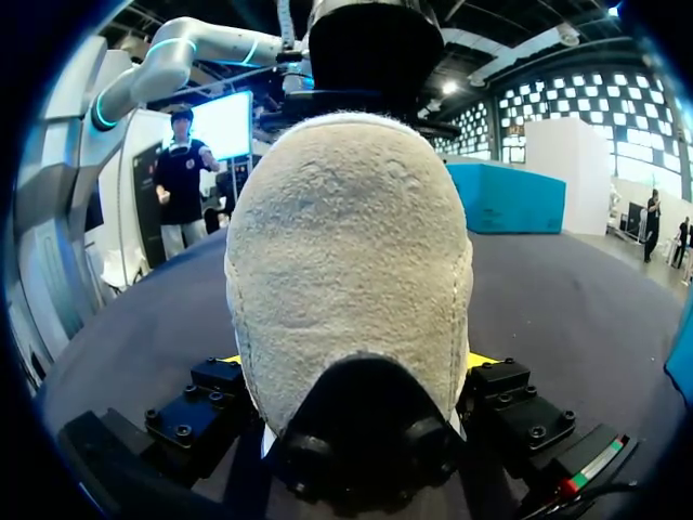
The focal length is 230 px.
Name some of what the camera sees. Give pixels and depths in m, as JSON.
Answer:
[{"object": "shoe", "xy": [347, 260], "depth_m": 0.051}]

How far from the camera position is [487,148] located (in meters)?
5.177

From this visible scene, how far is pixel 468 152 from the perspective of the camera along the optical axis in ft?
18.420

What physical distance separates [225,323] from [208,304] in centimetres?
5.0

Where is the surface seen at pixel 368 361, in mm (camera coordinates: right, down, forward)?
(2, 22, 49)

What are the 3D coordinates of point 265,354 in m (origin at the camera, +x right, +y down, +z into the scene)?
(-0.026, 0.024, 0.054)

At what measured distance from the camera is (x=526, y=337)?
134 millimetres

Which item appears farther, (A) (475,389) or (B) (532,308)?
(B) (532,308)

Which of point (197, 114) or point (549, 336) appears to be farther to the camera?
point (197, 114)

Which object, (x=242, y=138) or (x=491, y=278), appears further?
(x=242, y=138)

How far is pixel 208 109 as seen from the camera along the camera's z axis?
1409 millimetres

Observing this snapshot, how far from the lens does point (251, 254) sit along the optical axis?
0.055 meters

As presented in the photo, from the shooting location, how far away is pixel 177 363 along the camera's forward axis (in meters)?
0.116

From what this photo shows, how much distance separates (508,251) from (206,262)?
0.496 meters

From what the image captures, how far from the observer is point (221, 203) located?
3.217 metres

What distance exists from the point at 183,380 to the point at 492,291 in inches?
10.80

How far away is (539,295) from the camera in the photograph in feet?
0.604

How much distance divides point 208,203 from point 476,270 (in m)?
3.853
